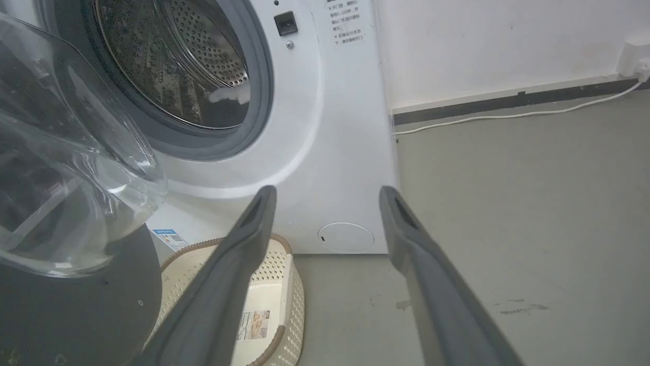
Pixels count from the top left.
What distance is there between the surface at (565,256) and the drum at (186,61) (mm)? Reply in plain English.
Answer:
Best guess: 877 mm.
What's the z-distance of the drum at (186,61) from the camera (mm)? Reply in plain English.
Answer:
The camera is 563 mm from the drum at (186,61).
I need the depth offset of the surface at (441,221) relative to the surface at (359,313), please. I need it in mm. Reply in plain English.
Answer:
Approximately 100 mm.
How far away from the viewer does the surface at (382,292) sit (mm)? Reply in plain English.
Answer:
It's roughly 525 mm from the lens.
